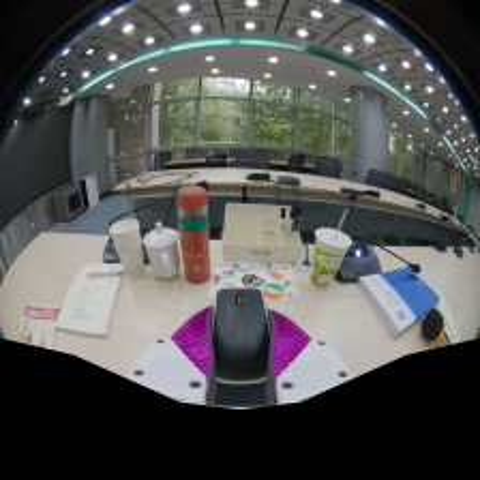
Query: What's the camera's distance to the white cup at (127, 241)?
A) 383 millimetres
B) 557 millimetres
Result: A
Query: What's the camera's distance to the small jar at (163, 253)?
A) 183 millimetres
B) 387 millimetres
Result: B
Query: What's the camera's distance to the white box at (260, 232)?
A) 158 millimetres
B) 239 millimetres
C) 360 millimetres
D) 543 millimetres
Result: D
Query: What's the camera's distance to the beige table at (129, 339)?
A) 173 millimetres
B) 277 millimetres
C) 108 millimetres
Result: B
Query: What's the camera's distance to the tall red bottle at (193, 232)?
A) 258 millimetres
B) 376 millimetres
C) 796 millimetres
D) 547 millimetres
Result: B
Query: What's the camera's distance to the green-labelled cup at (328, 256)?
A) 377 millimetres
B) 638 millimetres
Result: A
